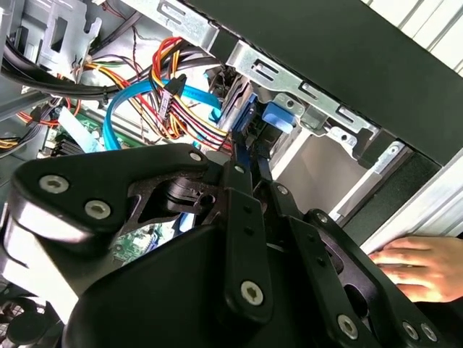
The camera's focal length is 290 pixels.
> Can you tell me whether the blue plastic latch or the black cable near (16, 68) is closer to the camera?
blue plastic latch
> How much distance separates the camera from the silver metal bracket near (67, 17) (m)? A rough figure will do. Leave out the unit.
0.22
